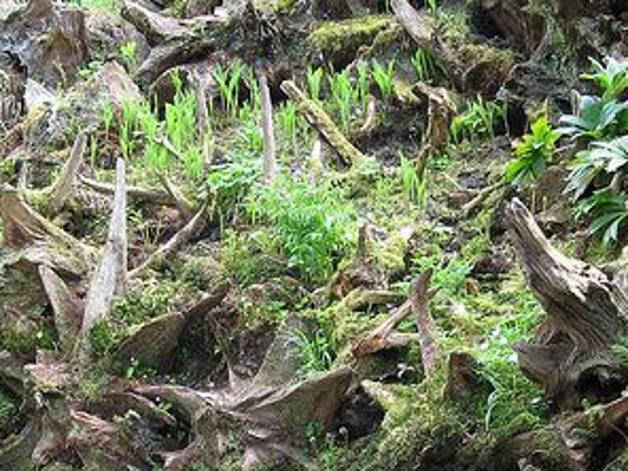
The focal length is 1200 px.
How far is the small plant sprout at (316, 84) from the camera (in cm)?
1095.3
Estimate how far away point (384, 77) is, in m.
10.812
